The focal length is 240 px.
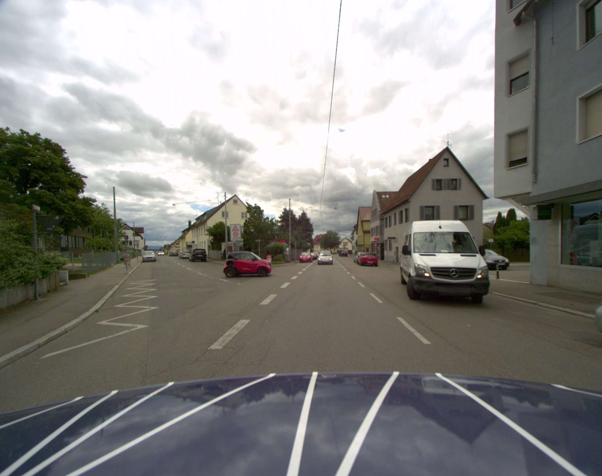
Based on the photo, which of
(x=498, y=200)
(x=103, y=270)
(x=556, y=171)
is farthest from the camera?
(x=103, y=270)

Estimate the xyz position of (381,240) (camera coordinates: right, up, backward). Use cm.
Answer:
(1293, -46, -3775)

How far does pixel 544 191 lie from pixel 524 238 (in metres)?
16.0

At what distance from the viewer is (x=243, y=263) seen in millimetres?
14178

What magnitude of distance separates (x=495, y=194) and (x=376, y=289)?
6947 mm

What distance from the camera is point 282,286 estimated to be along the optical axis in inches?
431

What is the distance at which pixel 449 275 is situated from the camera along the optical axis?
5.93m

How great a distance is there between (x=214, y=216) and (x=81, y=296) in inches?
1486

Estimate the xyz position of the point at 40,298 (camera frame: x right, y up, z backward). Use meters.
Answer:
(-9.35, -2.20, -9.14)

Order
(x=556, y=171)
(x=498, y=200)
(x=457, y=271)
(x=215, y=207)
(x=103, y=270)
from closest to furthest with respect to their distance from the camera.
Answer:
(x=457, y=271), (x=556, y=171), (x=498, y=200), (x=103, y=270), (x=215, y=207)

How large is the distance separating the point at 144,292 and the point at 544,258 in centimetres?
1630

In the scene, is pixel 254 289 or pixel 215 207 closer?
pixel 254 289

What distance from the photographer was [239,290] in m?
10.3

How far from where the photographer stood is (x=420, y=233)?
7650 mm

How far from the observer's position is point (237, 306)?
24.5 ft

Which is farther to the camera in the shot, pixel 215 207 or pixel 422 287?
pixel 215 207

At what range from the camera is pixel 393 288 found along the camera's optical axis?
999 cm

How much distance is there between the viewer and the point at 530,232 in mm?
9229

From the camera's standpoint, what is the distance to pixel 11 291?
24.6ft

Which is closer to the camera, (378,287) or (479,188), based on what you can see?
(378,287)

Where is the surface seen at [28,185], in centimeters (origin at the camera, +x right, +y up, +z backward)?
(-2087, 394, -2009)

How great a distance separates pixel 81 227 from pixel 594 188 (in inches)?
1273

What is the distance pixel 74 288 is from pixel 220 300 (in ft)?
28.2
